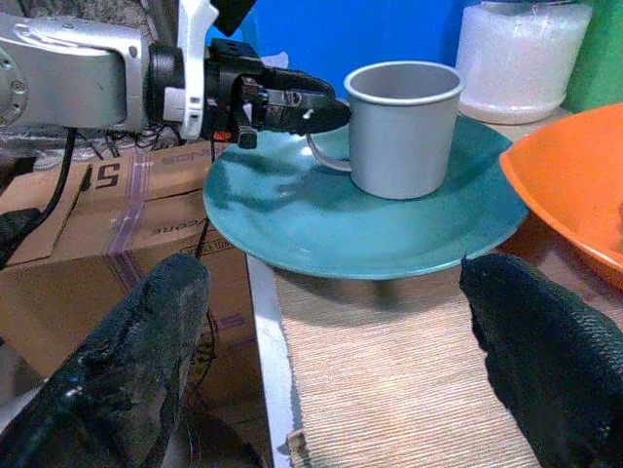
**What depth would a depth sensor at the camera report for pixel x=142, y=155? Tell me briefly.**
The depth of pixel x=142, y=155 is 812 mm.

**Based on this photo, what's the distance between pixel x=354, y=20 and pixel x=485, y=89? Tell me briefly.**
The direct distance between pixel x=354, y=20 and pixel x=485, y=89 works out to 151 mm.

**Compare the depth of pixel x=552, y=166 and pixel x=485, y=89; which is closer to the camera? Tell me briefly.**
Checking pixel x=552, y=166 against pixel x=485, y=89, the one with less depth is pixel x=552, y=166.

